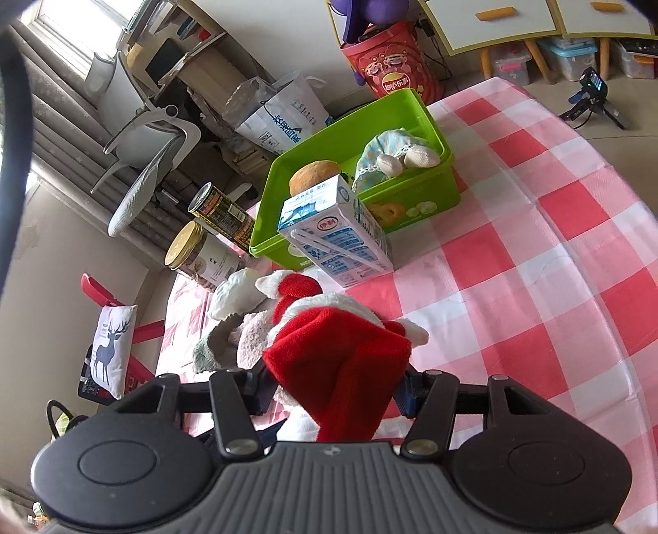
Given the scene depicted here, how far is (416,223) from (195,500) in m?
0.309

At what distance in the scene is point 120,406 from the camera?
0.208 ft

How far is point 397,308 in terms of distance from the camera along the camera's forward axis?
274mm

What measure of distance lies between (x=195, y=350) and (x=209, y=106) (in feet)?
3.858

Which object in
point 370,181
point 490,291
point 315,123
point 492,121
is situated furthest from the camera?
point 315,123

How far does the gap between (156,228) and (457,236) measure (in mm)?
1674

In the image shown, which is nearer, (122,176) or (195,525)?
(195,525)

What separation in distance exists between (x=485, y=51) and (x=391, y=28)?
30.6cm

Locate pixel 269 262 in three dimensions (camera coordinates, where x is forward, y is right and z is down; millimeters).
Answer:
(433, -88, -33)

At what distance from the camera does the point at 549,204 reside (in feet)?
0.731

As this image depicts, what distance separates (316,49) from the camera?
992 mm

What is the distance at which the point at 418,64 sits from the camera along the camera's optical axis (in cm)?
80.6

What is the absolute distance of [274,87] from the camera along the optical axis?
1135 millimetres

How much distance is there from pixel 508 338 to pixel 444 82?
111.5 cm

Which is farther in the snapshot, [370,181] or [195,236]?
[195,236]

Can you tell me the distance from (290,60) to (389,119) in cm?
104.2

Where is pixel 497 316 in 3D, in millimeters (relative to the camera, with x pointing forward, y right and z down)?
(213, 129, 24)

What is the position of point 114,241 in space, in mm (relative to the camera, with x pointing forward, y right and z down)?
(1455, -1259, -260)

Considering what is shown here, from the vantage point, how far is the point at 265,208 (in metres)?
0.401

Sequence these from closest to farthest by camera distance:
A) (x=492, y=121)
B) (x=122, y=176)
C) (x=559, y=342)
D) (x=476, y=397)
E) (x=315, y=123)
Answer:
(x=476, y=397), (x=559, y=342), (x=492, y=121), (x=315, y=123), (x=122, y=176)

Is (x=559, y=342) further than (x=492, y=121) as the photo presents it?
No

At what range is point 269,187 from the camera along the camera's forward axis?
0.427m

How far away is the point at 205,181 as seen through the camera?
65.36 inches
